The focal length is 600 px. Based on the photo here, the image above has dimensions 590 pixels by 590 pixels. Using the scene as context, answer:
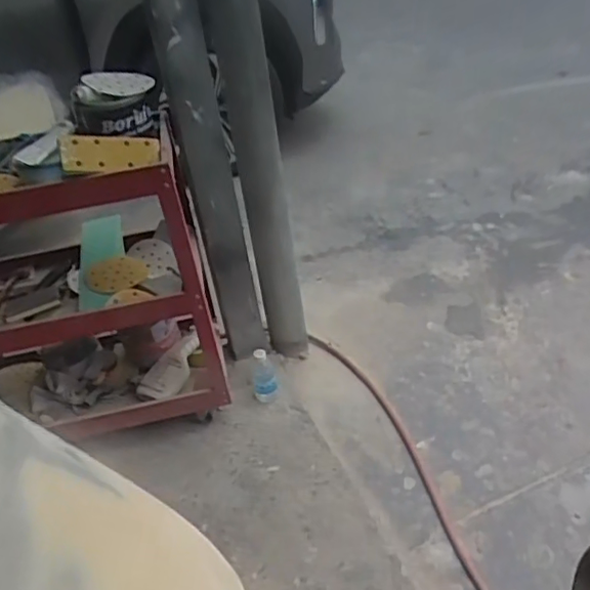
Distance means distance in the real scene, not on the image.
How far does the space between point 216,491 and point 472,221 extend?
59.23 inches

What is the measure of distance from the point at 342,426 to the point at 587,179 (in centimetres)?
165.1

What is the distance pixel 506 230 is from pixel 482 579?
1422 millimetres

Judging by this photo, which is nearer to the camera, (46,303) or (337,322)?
(46,303)

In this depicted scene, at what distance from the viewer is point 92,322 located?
1355mm

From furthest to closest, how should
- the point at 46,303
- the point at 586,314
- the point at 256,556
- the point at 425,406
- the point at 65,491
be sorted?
the point at 586,314
the point at 425,406
the point at 46,303
the point at 256,556
the point at 65,491

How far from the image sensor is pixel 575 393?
157.3 centimetres

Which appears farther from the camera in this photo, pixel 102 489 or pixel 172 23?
pixel 172 23

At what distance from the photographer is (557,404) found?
1.553 m

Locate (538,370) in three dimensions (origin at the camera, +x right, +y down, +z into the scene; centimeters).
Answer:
(67.9, 21.0, 168.0)

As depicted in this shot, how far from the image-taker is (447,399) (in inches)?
64.50

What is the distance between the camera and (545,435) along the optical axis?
58.40 inches

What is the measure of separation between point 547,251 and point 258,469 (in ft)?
4.384

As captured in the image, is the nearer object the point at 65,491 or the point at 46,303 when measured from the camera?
the point at 65,491

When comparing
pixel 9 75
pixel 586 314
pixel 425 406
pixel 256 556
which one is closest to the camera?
pixel 256 556

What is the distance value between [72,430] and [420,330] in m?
1.061

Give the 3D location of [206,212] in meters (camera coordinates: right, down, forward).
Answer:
(-0.224, -0.209, 1.523)

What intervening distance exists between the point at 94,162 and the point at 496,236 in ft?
5.202

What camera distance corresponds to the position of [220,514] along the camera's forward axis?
138.7 cm

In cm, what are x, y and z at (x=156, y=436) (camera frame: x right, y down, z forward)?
(-35.5, 36.2, 153.8)

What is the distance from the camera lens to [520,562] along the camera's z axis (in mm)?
1232

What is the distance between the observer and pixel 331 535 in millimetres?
1315

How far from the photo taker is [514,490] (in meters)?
1.374
